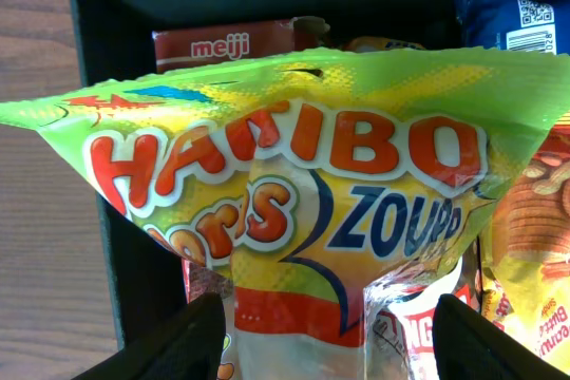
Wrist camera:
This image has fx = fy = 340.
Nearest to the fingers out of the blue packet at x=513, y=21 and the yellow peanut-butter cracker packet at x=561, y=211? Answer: The yellow peanut-butter cracker packet.
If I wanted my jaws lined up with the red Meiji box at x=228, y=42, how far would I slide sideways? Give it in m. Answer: Left by 0.035 meters.
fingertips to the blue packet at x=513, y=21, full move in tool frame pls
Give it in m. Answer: Right by 0.071 meters / up by 0.073 meters / forward by 0.072 meters.
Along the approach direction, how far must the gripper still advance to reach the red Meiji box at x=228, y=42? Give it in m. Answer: About 0.066 meters.
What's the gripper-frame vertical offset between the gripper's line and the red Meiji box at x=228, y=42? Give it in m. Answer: Up by 0.066 meters.
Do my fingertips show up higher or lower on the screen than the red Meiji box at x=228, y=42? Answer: Lower.
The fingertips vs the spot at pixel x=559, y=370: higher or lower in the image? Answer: Higher.
